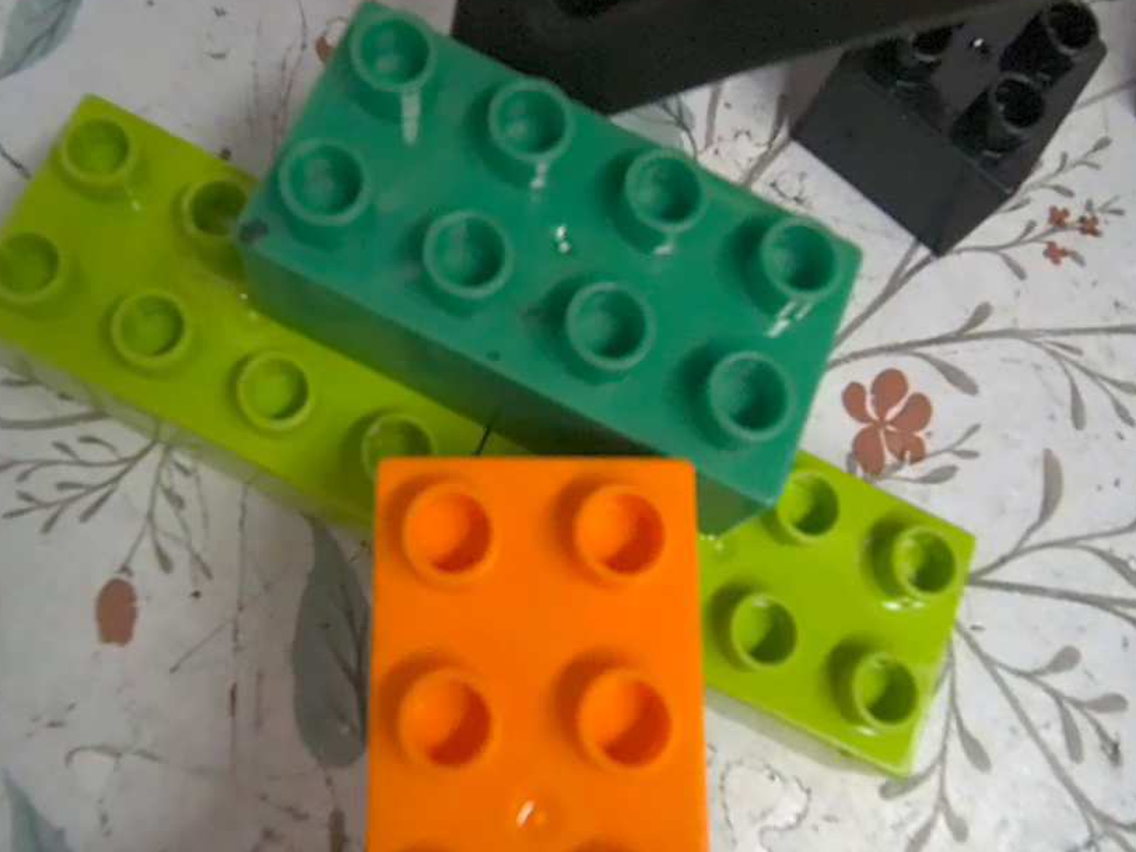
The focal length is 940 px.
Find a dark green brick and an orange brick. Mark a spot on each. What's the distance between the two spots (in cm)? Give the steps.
Dark green brick: at (551, 286), depth ~ 9.5 cm
Orange brick: at (536, 749), depth ~ 8.1 cm
Gap across the image ~ 4.0 cm
Depth gap = 9.5 - 8.1 = 1.4 cm
Straight-line distance = sqrt(gap across the image**2 + depth gap**2) = sqrt(4.0**2 + 1.4**2) = 4.2 cm
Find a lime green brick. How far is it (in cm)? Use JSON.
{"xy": [849, 603], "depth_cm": 11.3}
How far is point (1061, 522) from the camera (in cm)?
14.0
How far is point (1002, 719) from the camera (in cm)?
13.3
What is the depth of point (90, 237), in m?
0.114
